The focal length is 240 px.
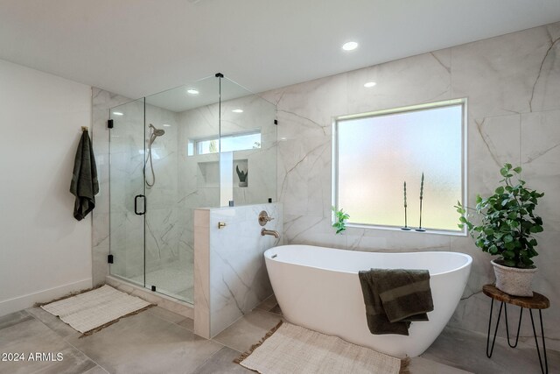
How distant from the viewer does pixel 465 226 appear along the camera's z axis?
6.75 feet

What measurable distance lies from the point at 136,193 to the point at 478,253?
3.49 meters

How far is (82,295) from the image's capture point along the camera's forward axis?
264 centimetres

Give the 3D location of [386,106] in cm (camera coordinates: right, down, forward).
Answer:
(103, -78, 234)

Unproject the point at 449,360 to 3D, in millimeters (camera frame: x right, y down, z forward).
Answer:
(1162, 1189, 1657)

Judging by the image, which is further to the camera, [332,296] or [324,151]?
[324,151]

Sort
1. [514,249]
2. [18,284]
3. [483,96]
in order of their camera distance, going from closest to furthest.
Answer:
[514,249], [483,96], [18,284]

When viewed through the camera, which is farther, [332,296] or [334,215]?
[334,215]

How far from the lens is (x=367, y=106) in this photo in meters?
2.43

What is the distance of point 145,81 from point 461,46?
3.13 meters

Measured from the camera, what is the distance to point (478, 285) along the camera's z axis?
1962 mm

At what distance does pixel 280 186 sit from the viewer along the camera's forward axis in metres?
2.93

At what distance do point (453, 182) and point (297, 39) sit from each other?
1856 mm

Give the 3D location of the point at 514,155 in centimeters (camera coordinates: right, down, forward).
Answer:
(182, -24, 187)

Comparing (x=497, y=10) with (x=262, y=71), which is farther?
(x=262, y=71)

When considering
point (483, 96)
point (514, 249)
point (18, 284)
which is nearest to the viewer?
point (514, 249)

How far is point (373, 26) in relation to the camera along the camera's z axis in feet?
5.92

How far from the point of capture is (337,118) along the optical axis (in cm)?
266

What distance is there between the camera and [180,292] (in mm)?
2367

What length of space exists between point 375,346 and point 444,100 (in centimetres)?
208

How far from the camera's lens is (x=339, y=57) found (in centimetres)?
222

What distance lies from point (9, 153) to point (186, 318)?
2269 mm

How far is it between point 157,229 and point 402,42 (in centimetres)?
308
